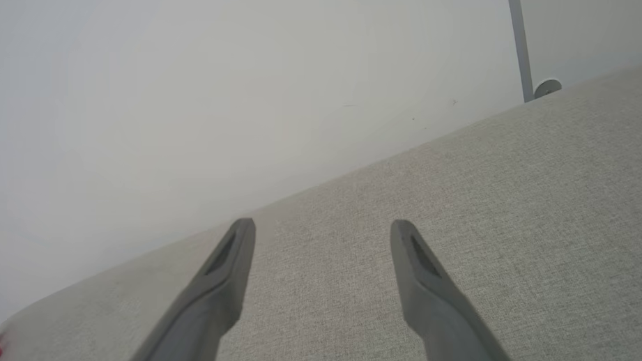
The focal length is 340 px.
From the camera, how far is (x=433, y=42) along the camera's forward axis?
0.483m

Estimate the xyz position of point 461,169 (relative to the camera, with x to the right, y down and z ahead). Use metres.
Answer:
(0.128, -0.010, 0.315)

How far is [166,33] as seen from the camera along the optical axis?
1.560ft

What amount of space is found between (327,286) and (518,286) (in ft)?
0.428

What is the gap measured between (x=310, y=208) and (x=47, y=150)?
509 millimetres

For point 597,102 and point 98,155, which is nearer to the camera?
point 597,102

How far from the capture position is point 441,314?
7.8 centimetres

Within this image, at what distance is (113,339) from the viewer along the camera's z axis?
0.343 meters

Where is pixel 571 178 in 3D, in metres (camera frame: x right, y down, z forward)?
(0.185, -0.001, 0.251)

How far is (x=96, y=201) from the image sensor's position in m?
0.635

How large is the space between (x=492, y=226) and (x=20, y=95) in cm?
68.1

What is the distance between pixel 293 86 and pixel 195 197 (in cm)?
28.0

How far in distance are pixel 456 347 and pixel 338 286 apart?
201mm

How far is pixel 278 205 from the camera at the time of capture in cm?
42.6

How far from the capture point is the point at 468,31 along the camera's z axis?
47.4cm

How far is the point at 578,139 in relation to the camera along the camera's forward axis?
0.932ft

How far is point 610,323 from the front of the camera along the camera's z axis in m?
0.171

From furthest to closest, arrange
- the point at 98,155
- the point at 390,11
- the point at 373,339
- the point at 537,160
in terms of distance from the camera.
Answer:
the point at 98,155 > the point at 390,11 > the point at 537,160 > the point at 373,339

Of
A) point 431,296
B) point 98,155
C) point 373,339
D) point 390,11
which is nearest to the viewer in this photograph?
point 431,296

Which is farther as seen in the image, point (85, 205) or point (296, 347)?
point (85, 205)

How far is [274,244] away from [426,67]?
34.3cm

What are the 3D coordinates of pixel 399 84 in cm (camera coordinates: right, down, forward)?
(11.8, -14.5, 51.5)

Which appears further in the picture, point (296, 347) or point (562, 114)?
point (562, 114)
